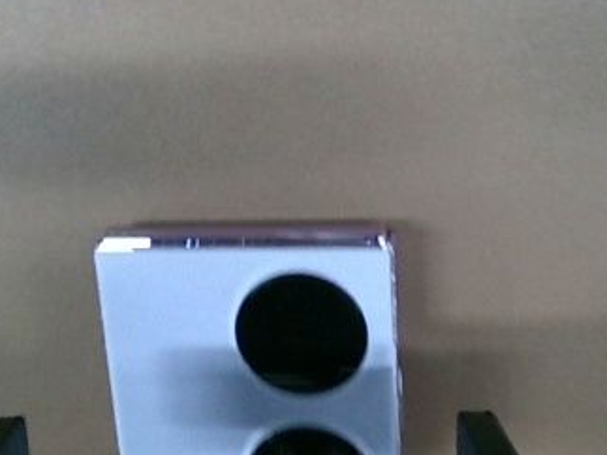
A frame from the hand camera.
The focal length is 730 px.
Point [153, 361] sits 0.181 meters from the camera.
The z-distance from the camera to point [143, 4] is 0.173 meters.
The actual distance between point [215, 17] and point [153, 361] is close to 0.085 meters.
